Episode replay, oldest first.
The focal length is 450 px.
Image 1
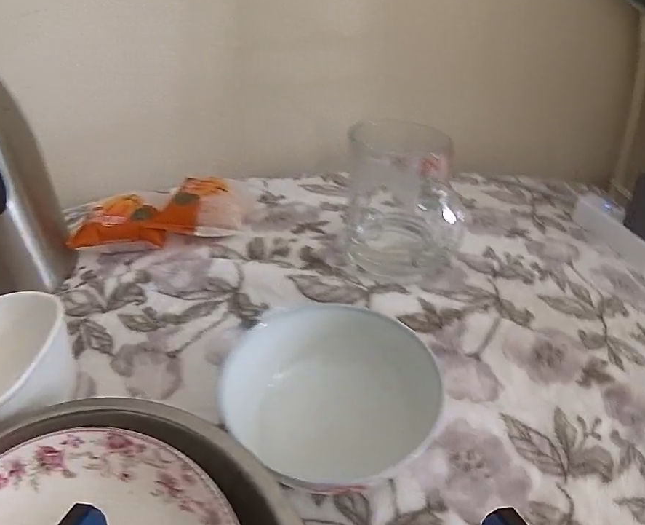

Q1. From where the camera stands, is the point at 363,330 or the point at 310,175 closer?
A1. The point at 363,330.

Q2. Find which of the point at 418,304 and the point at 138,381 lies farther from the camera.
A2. The point at 418,304.

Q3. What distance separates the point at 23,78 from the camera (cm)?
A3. 44.0 cm.

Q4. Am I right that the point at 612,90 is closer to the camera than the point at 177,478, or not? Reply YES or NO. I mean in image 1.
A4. NO.

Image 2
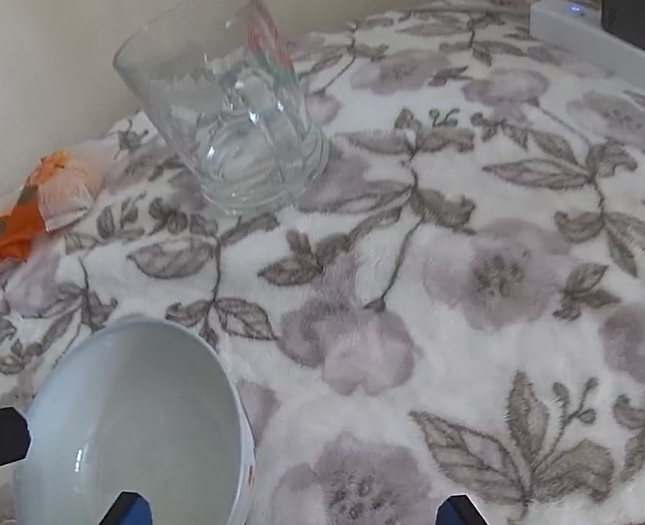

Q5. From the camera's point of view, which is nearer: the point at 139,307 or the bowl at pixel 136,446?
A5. The bowl at pixel 136,446.

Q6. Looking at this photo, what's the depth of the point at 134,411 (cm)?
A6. 17.1 cm.

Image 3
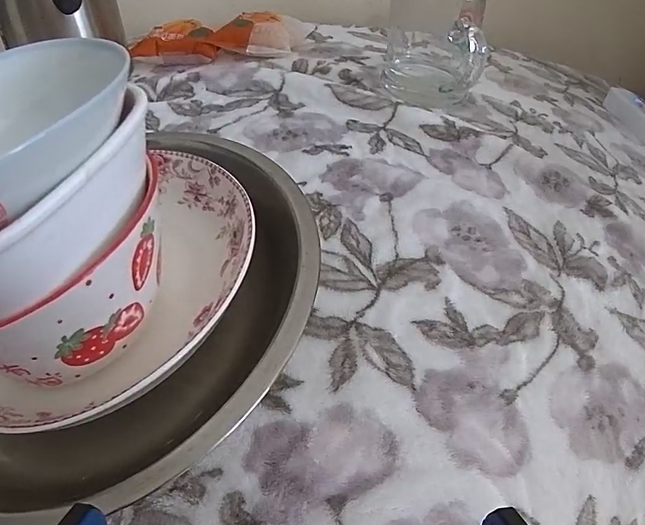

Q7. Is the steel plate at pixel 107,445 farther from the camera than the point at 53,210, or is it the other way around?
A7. The steel plate at pixel 107,445.

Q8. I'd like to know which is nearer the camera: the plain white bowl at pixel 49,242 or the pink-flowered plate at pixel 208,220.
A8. The plain white bowl.

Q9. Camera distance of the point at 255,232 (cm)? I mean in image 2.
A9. 24.1 cm.

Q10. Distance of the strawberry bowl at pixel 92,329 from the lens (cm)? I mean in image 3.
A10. 13.5 cm.

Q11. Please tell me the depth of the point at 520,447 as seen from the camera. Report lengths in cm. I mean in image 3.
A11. 18.5 cm.

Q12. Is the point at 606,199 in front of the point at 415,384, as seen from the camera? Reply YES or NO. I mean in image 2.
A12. NO.

